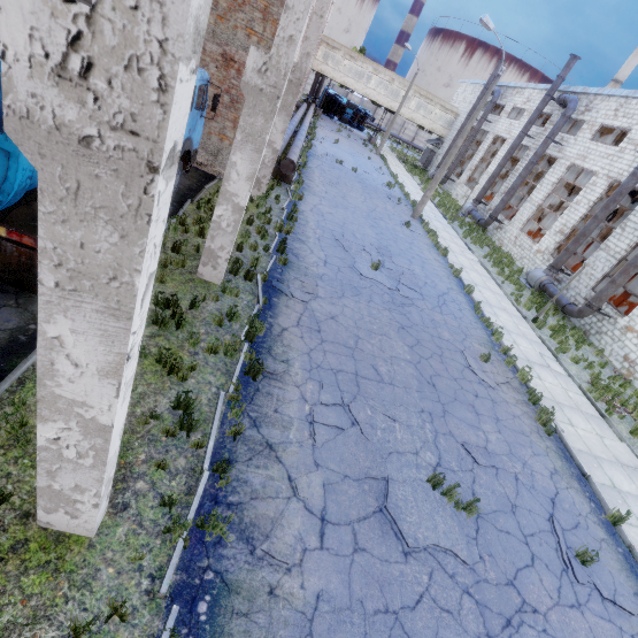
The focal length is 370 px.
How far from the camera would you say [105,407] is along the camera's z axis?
9.62 ft

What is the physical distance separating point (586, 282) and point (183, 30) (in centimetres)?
2447

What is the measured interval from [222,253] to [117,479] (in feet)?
17.6

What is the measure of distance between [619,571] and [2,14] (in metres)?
11.1

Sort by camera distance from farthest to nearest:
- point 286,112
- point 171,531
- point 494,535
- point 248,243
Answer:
point 286,112
point 248,243
point 494,535
point 171,531

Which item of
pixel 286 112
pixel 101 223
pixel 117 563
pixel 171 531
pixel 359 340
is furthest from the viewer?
pixel 286 112

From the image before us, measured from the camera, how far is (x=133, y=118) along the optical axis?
1785 mm

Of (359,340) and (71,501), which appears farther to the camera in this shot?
(359,340)

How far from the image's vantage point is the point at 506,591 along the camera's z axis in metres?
5.84

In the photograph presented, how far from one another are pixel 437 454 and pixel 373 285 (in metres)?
6.74

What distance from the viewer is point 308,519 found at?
213 inches

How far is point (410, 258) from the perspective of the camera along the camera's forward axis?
57.1 ft

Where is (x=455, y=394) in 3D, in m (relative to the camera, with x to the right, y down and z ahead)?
(3.59, 1.99, 9.72)

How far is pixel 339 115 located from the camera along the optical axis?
54.9 metres

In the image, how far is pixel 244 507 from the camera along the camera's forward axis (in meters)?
5.13

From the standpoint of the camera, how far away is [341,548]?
17.3ft

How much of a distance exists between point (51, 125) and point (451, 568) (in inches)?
280

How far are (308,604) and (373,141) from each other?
173 ft

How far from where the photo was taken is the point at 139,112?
1768mm

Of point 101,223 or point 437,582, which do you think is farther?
point 437,582

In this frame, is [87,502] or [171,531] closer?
[87,502]

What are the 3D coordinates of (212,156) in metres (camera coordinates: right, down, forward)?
(-4.30, -6.50, 14.73)

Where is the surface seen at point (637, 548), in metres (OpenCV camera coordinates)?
(6.63, 4.79, 7.74)
